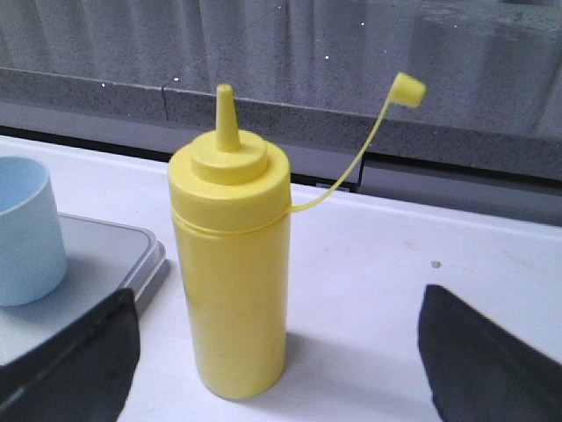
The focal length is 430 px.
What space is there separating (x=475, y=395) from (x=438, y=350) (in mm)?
16

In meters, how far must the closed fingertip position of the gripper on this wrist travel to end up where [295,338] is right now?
0.220

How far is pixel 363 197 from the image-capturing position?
1.559 feet

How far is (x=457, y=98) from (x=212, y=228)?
36.0 cm

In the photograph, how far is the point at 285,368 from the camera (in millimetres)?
303

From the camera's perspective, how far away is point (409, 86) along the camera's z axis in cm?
16.1

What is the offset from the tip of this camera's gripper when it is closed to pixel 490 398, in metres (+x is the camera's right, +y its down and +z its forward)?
(0.037, 0.005, -0.034)

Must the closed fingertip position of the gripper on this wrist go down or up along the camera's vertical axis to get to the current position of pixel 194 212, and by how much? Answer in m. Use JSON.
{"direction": "up", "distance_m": 0.027}

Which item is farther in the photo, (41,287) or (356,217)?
(356,217)

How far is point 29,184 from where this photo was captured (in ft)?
0.985

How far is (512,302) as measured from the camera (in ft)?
1.168

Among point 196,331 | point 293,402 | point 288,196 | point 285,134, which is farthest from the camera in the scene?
point 285,134

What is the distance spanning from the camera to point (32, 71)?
20.04 inches

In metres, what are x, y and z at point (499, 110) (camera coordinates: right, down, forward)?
(0.221, -0.090, 0.436)

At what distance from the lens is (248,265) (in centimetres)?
21.3

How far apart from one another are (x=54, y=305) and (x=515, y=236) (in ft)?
1.333

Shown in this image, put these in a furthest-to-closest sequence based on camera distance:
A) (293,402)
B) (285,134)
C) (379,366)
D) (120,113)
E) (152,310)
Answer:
(120,113) → (285,134) → (152,310) → (379,366) → (293,402)

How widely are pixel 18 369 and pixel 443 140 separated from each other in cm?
40.2

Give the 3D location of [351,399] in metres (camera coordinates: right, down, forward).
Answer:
(0.048, 0.130, 0.286)

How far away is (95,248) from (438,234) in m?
0.313

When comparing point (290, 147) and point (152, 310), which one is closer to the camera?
point (152, 310)

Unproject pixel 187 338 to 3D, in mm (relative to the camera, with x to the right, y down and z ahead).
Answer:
(-68, 102, 324)

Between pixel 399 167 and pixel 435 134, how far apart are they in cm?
6.4

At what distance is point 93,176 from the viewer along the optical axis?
1.657ft

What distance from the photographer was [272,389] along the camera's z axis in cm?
29.0

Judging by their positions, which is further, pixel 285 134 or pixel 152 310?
pixel 285 134

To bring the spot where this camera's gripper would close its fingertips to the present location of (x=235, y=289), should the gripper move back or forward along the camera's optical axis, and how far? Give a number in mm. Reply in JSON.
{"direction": "forward", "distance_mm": 104}
